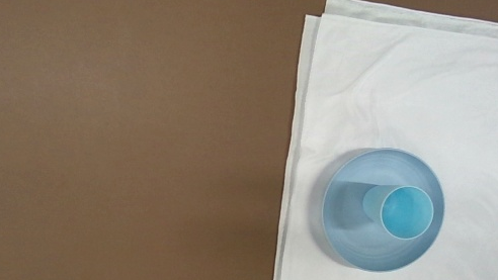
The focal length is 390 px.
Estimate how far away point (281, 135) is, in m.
0.62
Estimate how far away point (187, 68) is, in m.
0.60
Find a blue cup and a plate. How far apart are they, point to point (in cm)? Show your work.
Blue cup: at (400, 208), depth ≈ 59.1 cm
Plate: at (355, 237), depth ≈ 62.7 cm
Difference across the image ≈ 7.3 cm
Depth difference = 62.7 − 59.1 = 3.6 cm
Total distance = √(difference across the image² + depth difference²) = √(7.3² + 3.6²) = 8.1 cm
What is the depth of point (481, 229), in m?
0.65
